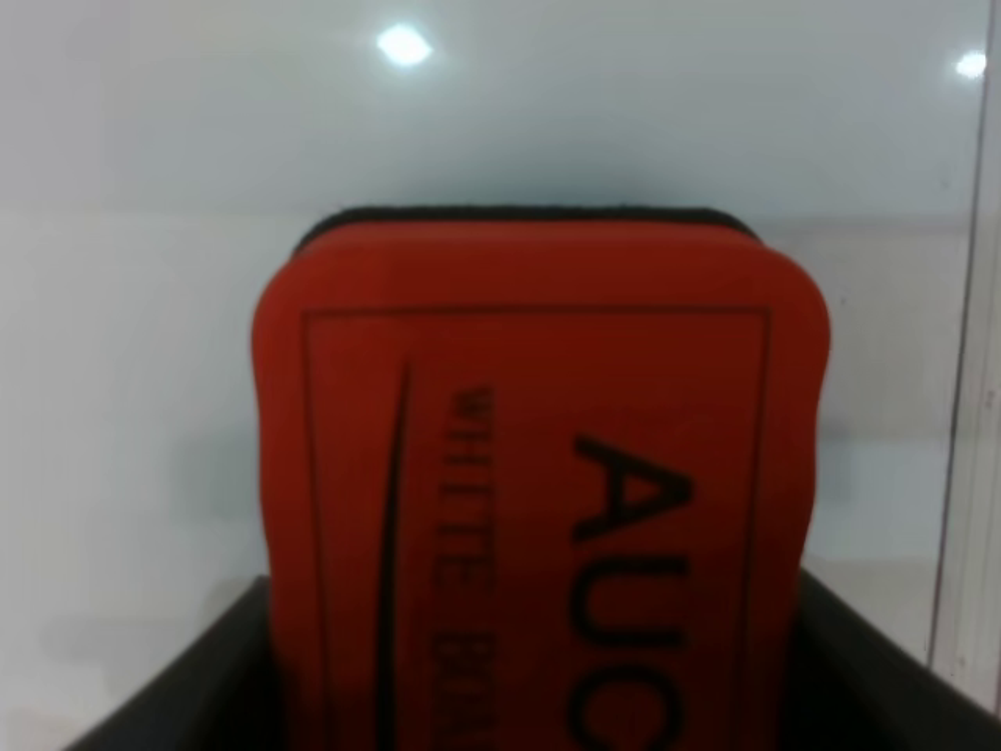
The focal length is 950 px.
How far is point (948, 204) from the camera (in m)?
0.148
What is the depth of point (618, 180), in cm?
14.3
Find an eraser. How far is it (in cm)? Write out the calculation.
Location: (538, 485)
Endpoints: (260, 479), (814, 479)
Size in the image = 814 - 260 = 554 px
Real size ~ 5.3 cm
Distance = focal length * real size / size in the image = 950 * 5.3 / 554 = 9.1 cm
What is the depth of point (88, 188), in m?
0.145
